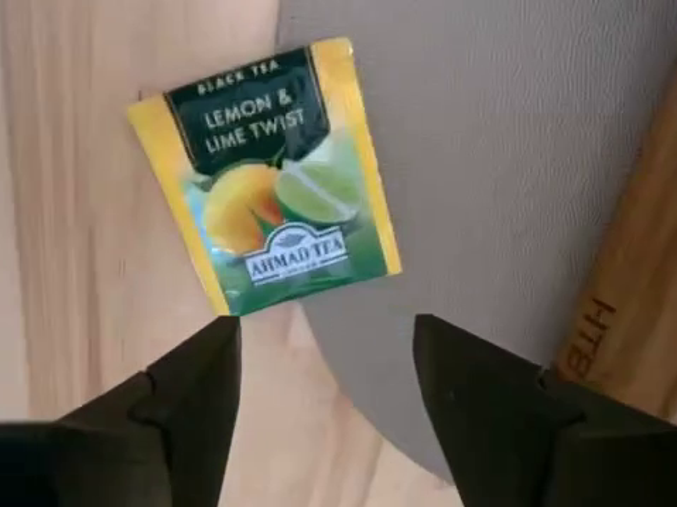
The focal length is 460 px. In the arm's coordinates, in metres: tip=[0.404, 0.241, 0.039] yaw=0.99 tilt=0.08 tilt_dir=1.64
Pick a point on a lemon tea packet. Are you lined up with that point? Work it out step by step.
Lemon tea packet: at (255, 134)
Spot straight below the gripper: (313, 279)
Offset right in the image ≈ -0.017 m
Offset up in the image ≈ 0.046 m
Image right, in the arm's axes = (cos(yaw), sin(yaw)) = (cos(0.99), sin(0.99)) = (0.549, 0.836)
Image up, in the arm's axes = (-sin(yaw), cos(yaw)) = (-0.836, 0.549)
Move = offset right * image right + offset up * image up = -0.017 * (0.549, 0.836) + 0.046 * (-0.836, 0.549) = (-0.048, 0.011) m
Goal = tip + move = (0.404, 0.241) + (-0.048, 0.011) = (0.356, 0.252) m
Distance to move = sqrt((-0.048)^2 + 0.011^2) = 0.049 m
Lined up (within 0.02 m)? 0.049 >= 0.02, so no
